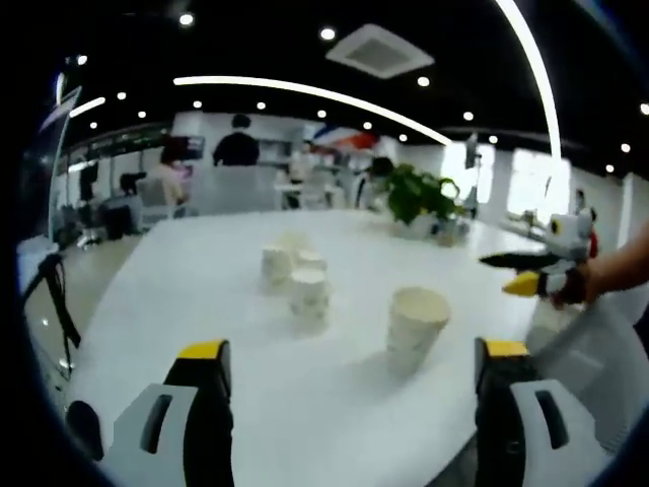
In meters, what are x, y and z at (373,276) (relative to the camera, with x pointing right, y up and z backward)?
(0.063, -0.062, -0.496)

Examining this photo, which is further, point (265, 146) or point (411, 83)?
point (265, 146)

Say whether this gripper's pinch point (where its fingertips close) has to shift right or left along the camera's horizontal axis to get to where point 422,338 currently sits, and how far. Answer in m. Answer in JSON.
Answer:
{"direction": "right", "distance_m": 0.082}

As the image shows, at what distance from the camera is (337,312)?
349 mm

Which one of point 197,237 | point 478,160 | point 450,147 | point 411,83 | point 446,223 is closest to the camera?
point 197,237

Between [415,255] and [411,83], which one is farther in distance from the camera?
[411,83]

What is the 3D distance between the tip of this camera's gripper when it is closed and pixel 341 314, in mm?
230

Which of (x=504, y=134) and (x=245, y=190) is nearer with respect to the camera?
(x=245, y=190)

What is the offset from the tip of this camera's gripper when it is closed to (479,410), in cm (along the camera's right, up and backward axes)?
(5.6, -1.4, 6.8)

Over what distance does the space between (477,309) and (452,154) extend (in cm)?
585.4

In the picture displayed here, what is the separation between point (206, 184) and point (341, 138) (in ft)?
16.767

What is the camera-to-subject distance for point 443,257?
26.99 inches

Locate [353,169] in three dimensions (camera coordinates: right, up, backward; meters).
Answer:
(0.182, 2.142, -5.548)

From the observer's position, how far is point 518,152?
11.563ft

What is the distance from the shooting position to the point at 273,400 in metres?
0.177

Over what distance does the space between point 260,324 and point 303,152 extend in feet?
15.349

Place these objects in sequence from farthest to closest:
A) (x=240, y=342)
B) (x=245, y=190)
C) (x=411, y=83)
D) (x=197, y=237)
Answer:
(x=411, y=83), (x=245, y=190), (x=197, y=237), (x=240, y=342)

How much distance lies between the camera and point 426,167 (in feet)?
18.450

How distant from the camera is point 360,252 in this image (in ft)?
2.134

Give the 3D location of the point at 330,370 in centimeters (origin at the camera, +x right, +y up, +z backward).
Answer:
(-2.0, -14.5, -23.0)

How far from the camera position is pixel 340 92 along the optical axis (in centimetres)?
356.3

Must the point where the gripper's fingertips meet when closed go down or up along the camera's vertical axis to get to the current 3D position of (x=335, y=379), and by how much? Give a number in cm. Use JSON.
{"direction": "down", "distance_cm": 10.0}

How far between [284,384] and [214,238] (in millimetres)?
595

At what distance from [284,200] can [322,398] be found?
2.938 meters

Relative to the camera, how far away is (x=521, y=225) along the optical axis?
2546mm

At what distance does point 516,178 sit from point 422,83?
3267 mm

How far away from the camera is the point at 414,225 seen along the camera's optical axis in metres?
0.870
